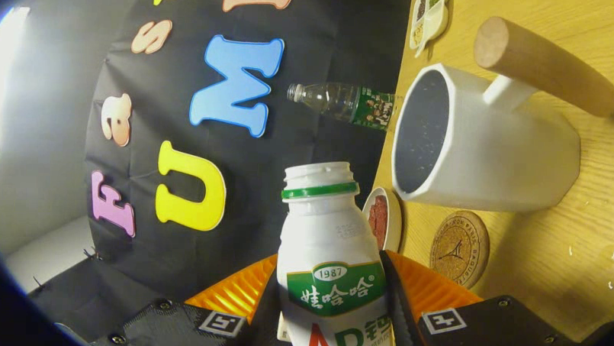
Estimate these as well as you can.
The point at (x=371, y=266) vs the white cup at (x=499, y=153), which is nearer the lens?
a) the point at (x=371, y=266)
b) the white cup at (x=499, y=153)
b
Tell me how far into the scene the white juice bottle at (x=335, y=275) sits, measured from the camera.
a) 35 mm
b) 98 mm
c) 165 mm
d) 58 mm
b
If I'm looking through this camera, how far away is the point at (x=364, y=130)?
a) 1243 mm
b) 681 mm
b
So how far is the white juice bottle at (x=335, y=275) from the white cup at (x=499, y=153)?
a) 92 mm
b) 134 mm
a
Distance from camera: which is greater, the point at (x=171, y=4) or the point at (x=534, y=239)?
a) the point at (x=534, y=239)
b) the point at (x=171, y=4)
b
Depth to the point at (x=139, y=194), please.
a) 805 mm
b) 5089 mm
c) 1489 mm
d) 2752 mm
a
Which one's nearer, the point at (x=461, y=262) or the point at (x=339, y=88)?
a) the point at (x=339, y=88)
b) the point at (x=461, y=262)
b
